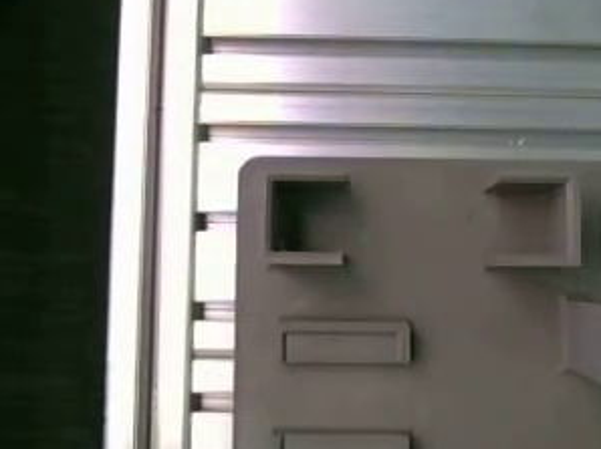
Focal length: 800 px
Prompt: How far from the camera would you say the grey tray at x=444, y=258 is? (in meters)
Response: Estimated at 0.345 meters.

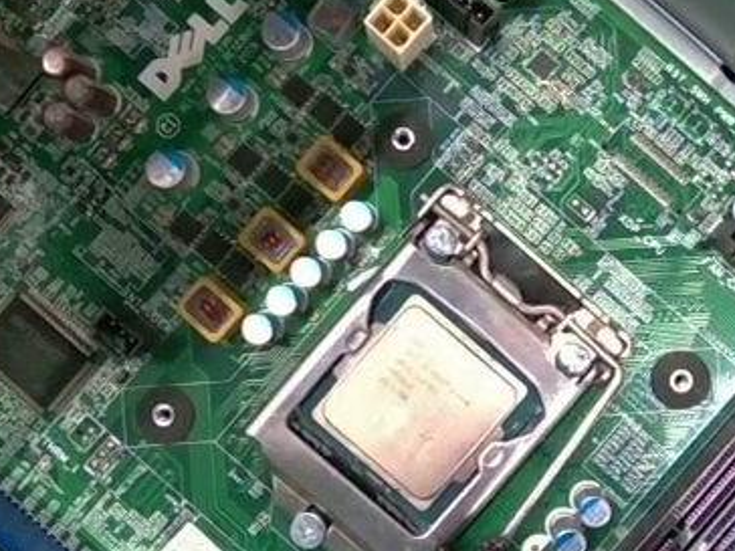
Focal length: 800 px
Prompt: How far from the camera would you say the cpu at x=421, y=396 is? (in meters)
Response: Estimated at 0.158 meters.

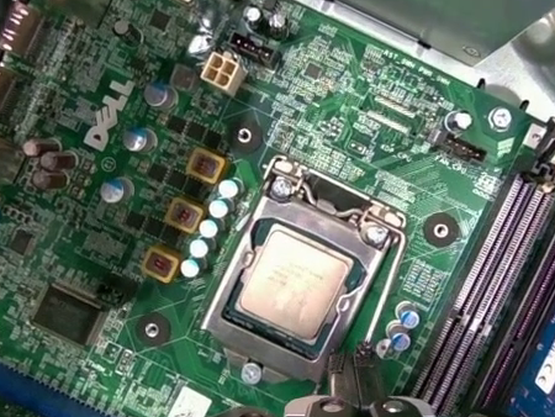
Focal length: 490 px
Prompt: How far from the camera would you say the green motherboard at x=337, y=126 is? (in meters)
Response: Estimated at 0.167 meters.

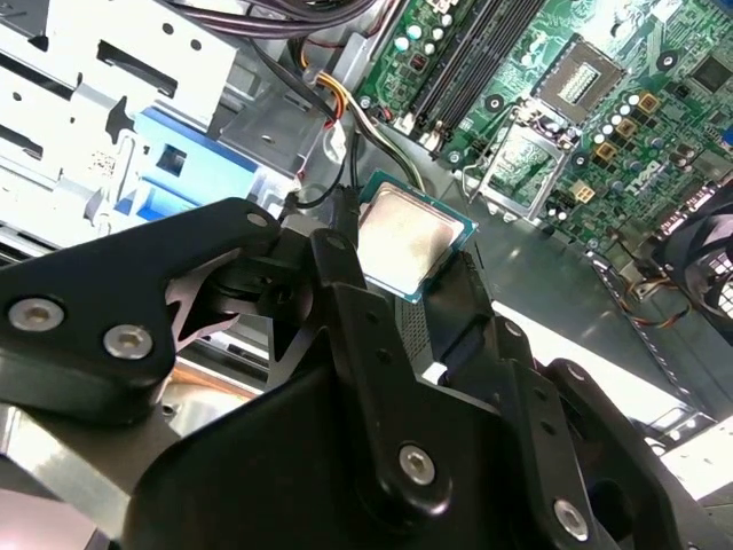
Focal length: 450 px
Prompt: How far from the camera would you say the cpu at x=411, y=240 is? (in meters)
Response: Estimated at 0.149 meters.

